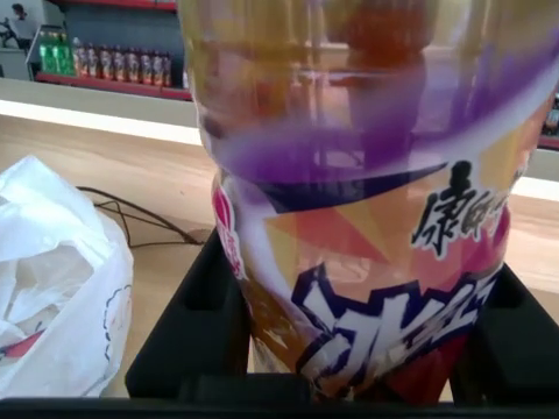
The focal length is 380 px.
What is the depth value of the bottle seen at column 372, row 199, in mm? It's about 57 mm away.
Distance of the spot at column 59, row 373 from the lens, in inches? Roughly 10.4 in from the viewpoint.
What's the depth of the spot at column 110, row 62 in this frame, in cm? 181.5 cm from the camera.
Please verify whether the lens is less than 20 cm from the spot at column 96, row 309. no
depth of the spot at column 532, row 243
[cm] 40.0 cm or so.
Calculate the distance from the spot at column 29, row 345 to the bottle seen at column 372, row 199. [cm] Around 37.8 cm.
